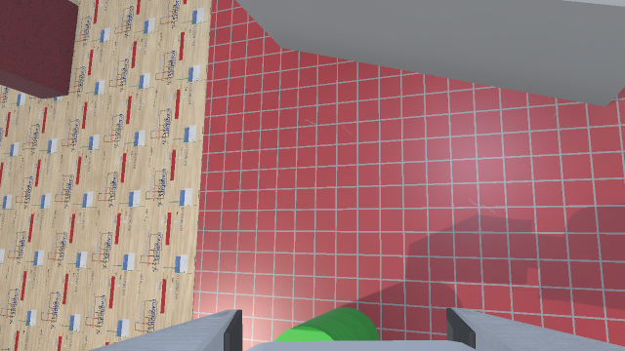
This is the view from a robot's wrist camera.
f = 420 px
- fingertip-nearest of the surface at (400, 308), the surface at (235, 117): the surface at (400, 308)
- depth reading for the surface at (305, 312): 0.231 metres
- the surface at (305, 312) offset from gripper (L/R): left 0.016 metres
